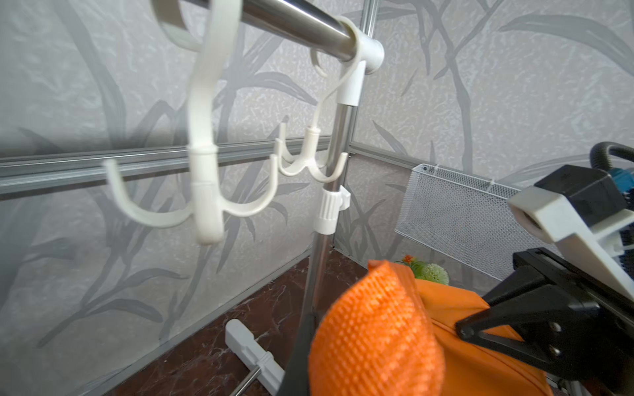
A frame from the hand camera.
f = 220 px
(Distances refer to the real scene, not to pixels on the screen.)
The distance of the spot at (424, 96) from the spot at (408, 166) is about 18.6 centimeters.
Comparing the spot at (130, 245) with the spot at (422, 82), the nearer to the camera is the spot at (130, 245).
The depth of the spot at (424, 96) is 62.2 centimeters.
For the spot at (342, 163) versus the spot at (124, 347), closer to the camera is the spot at (342, 163).
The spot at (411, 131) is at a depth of 66.4 centimeters.
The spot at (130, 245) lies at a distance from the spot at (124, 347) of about 20.8 centimeters.
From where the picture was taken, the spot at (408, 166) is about 65.9 centimeters away.
